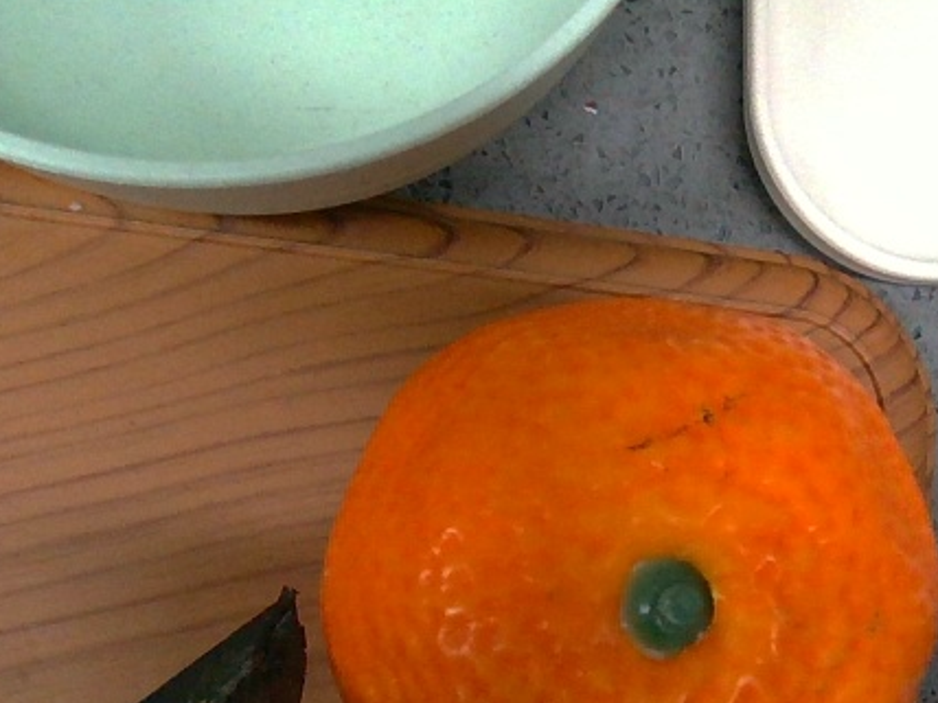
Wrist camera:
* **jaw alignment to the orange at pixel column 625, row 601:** left by 1cm, up by 2cm
